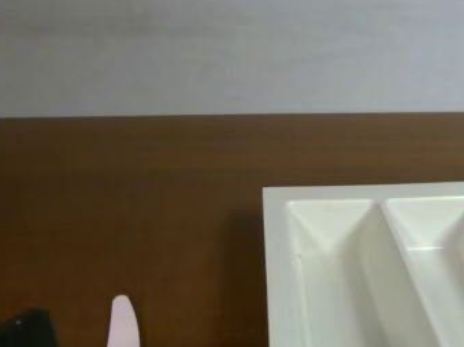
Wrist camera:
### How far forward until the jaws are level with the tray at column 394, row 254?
0.183 m

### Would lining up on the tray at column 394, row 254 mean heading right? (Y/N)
Y

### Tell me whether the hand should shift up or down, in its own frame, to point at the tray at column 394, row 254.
down

